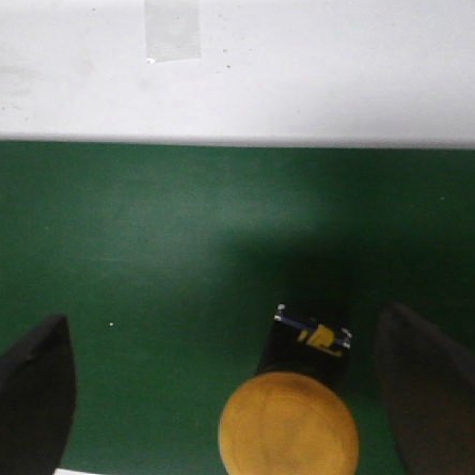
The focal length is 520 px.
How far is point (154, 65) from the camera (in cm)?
28.5
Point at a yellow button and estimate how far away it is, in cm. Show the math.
Location: (285, 426)
Edge pixels: (220, 423), (354, 423)
Apparent span = 354 - 220 = 134 px
Actual span ≈ 3.8 cm
Distance from the camera = focal length × actual span / apparent span = 520 × 3.8 / 134 = 14.7 cm
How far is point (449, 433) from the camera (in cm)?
8.4
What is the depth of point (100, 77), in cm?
29.2
